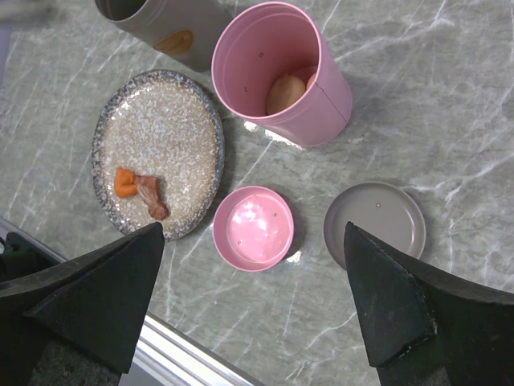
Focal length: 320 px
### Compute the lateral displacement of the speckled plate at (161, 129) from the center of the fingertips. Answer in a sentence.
I'd say 0.162 m left.

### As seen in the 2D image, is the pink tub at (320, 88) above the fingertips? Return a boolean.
True.

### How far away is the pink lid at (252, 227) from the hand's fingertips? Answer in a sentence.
That's about 0.290 m.

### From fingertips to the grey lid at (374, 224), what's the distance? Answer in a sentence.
The grey lid at (374, 224) is 0.268 m away.

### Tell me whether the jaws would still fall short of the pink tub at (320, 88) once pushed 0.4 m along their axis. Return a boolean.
False

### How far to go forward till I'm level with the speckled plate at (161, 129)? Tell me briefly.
About 0.320 m, forward only.

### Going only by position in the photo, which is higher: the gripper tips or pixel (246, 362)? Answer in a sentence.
The gripper tips are higher in the photo.

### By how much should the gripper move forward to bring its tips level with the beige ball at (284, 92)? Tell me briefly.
Roughly 0.259 m ahead of the tips.

